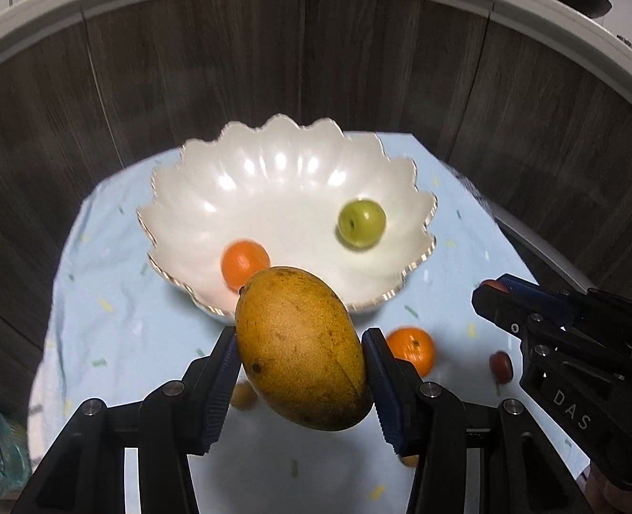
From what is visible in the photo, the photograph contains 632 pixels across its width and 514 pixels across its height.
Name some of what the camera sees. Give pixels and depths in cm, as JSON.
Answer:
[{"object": "yellow mango", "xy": [303, 347], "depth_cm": 9.9}, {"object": "red tomato", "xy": [501, 365], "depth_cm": 21.5}, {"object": "white scalloped bowl", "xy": [191, 202], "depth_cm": 29.8}, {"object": "light blue cloth", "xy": [105, 317], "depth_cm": 22.5}]

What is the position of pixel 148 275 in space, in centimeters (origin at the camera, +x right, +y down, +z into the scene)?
(-17.0, 1.8, 26.2)

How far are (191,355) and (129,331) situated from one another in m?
0.07

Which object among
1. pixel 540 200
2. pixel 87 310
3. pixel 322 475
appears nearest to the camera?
pixel 322 475

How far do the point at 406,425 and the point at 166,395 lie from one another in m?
0.07

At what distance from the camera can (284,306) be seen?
4.13 inches

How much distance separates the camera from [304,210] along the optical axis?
13.00 inches

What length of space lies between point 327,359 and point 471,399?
19.2 cm

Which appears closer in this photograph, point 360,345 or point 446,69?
point 360,345

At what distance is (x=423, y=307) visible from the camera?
0.27 meters

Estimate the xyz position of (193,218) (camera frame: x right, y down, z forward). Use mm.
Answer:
(-131, -41, 294)

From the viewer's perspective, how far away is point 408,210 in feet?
0.95

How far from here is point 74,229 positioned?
0.929 ft

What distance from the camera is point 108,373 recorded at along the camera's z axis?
0.631 ft

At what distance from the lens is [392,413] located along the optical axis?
0.07 meters

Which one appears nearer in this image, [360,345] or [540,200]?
[360,345]

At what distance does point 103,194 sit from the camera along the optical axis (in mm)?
330

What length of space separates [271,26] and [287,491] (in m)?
0.70
